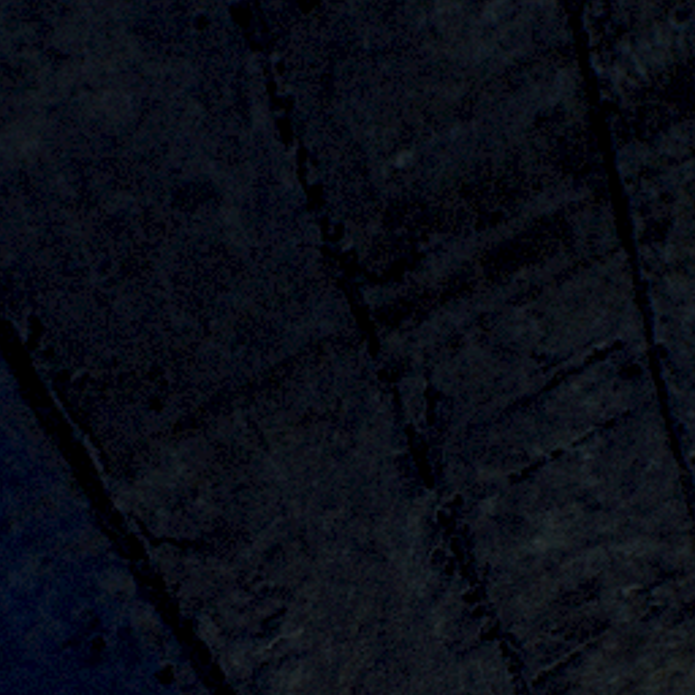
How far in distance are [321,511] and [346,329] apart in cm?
21

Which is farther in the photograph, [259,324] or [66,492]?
[259,324]

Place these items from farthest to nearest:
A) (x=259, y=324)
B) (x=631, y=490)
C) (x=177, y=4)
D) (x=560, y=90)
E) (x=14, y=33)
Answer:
(x=631, y=490) > (x=560, y=90) > (x=259, y=324) > (x=177, y=4) > (x=14, y=33)

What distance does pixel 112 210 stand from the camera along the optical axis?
86cm

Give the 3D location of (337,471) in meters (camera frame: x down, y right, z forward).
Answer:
(0.15, -0.01, 0.98)

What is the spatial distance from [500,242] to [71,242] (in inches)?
18.2

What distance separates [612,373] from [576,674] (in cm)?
42

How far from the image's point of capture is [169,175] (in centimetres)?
88

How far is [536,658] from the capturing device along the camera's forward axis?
3.69 feet

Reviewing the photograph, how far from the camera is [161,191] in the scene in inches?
34.5

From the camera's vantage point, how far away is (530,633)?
112 centimetres

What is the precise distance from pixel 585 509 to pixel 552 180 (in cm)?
41

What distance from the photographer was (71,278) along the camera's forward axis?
2.80 feet

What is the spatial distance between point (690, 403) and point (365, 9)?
2.03 feet

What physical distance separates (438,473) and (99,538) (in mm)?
401

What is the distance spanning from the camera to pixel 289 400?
951 mm

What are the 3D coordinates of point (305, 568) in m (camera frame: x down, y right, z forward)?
(0.26, -0.05, 0.98)

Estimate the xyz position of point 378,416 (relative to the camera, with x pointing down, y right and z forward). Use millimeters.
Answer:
(86, 36, 995)

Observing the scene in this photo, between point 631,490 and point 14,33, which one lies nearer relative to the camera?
point 14,33

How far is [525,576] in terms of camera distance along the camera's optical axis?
3.62ft

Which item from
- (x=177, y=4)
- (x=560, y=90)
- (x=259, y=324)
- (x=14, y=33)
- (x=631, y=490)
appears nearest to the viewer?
(x=14, y=33)

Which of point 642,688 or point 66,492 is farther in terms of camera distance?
point 642,688

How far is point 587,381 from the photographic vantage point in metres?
1.09
